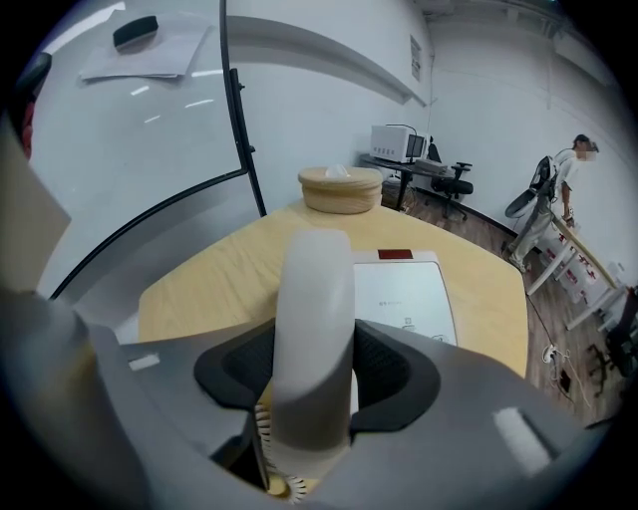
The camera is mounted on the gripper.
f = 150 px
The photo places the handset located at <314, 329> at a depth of 7.9 centimetres.
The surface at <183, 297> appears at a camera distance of 21.0 centimetres.
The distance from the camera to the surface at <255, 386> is 6.2 centimetres.
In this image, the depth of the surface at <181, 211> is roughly 53.9 centimetres.
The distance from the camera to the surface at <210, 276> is 24.2 centimetres.
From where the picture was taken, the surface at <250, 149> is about 40.9 centimetres away.
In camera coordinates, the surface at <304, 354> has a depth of 7.4 centimetres.
